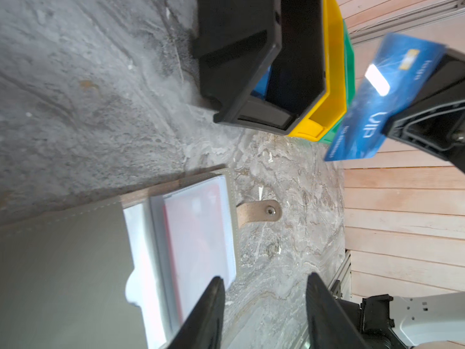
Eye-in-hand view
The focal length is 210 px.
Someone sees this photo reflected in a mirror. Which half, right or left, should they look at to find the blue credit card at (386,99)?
Left
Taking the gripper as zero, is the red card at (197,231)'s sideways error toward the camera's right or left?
Left
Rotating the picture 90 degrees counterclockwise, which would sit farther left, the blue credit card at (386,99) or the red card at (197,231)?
The blue credit card
